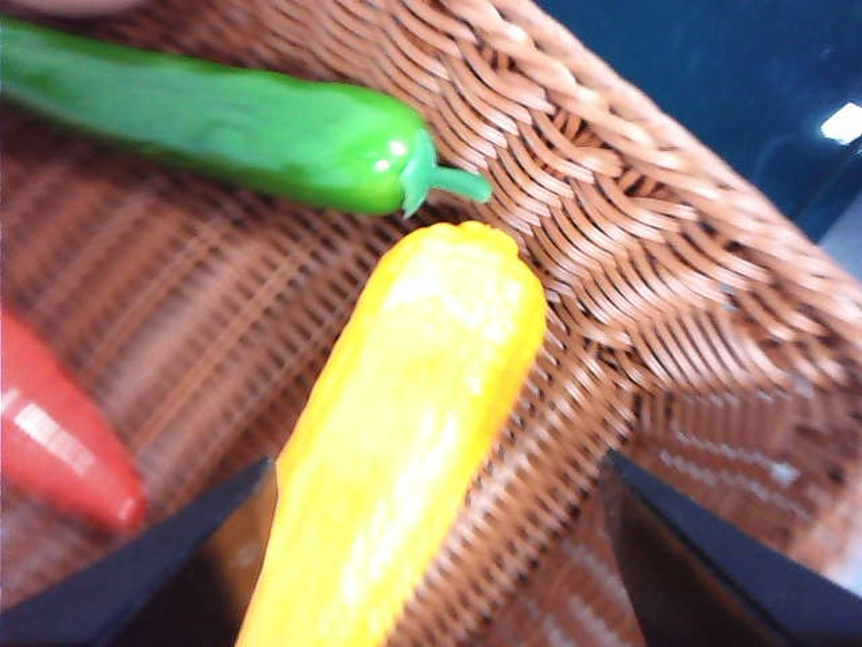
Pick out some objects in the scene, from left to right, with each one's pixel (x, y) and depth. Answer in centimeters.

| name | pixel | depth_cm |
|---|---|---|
| red chili pepper | [58, 448] | 15.8 |
| green chili pepper | [341, 146] | 14.9 |
| yellow toy corn | [434, 355] | 13.6 |
| brown wicker basket | [694, 330] | 15.8 |

